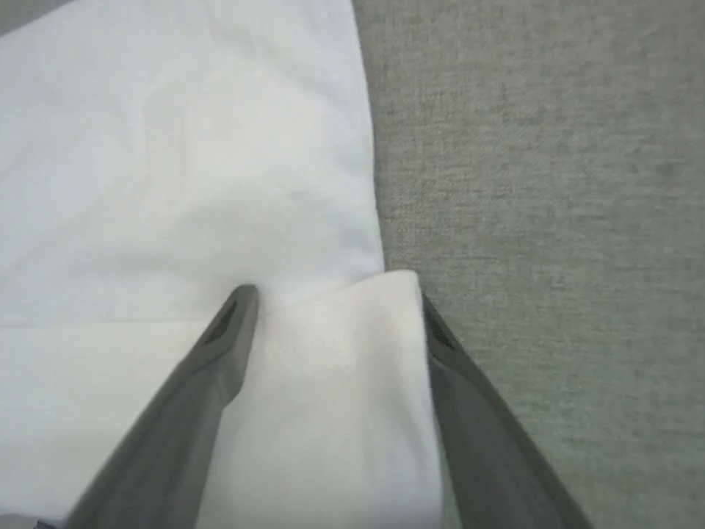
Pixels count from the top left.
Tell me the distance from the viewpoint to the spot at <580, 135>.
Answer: approx. 3.7in
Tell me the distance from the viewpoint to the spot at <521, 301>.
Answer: approx. 3.8in
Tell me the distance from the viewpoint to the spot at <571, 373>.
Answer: approx. 3.7in
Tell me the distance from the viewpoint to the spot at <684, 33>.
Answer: approx. 3.4in
